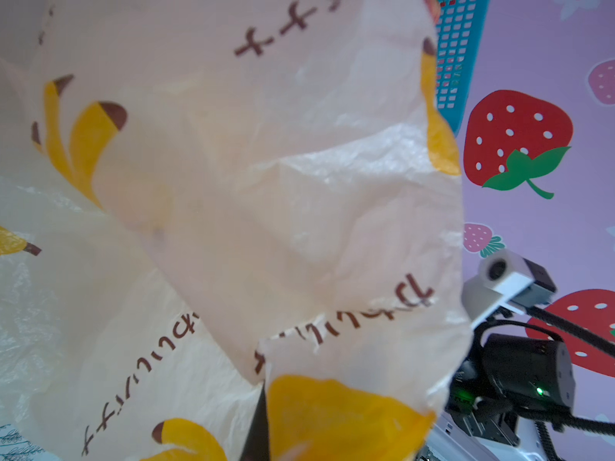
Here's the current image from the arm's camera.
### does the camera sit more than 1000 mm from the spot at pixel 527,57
No

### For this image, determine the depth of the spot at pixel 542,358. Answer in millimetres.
283 mm

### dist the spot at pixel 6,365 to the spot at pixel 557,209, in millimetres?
811 mm

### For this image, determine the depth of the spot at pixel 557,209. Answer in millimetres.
568 mm

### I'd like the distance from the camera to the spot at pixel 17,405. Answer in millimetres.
148 mm

